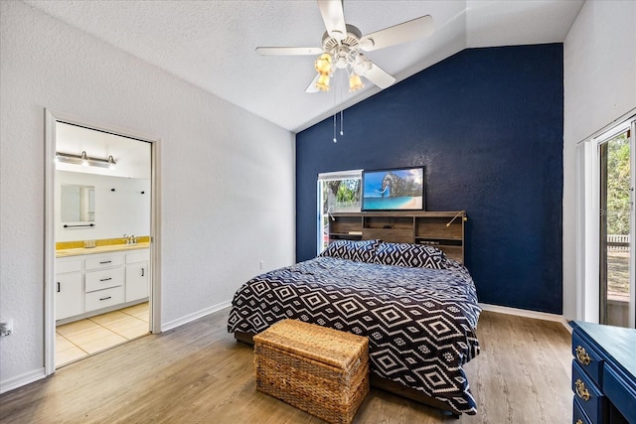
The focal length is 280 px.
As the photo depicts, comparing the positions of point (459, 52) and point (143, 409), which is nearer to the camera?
point (143, 409)

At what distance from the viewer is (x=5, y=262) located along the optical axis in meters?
1.97

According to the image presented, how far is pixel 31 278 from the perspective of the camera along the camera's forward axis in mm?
2088

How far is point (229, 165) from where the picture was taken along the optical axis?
3.77m

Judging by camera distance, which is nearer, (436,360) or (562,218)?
(436,360)

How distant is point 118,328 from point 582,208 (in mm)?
5136

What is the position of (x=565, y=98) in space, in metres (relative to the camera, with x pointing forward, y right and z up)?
(3.18, 2.85, 1.30)

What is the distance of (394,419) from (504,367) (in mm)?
1203

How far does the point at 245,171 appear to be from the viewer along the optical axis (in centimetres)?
406

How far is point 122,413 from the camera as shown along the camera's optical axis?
5.75 feet

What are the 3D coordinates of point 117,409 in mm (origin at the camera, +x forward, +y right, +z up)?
(1790, -1297, -1281)

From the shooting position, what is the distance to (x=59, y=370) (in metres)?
2.22

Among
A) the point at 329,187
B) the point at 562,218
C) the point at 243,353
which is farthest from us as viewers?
the point at 329,187

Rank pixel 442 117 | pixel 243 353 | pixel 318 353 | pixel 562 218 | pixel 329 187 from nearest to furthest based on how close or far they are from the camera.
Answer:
pixel 318 353
pixel 243 353
pixel 562 218
pixel 442 117
pixel 329 187

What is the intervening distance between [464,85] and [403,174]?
1.39m

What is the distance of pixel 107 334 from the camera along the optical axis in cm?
292

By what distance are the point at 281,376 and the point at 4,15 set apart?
3.14 metres

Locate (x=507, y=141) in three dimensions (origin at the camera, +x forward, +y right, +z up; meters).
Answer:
(3.49, 2.39, 0.89)

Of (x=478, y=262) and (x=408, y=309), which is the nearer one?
(x=408, y=309)

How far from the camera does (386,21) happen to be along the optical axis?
2775mm

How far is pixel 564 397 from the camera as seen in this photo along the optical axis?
1899 millimetres

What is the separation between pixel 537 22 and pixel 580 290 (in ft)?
9.44

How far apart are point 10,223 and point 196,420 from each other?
1.91 metres
